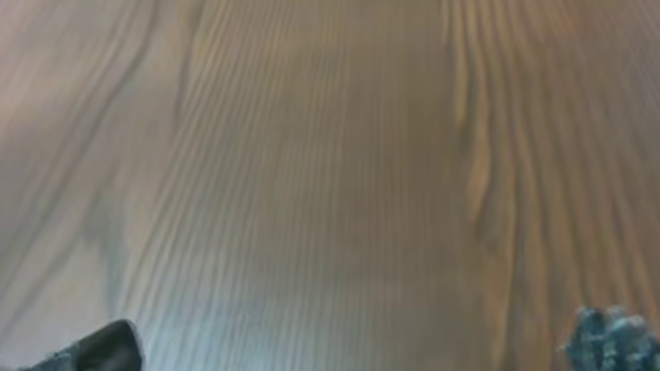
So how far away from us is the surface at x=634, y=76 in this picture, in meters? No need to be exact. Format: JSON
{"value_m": 0.25}
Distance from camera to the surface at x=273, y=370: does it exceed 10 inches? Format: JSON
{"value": false}
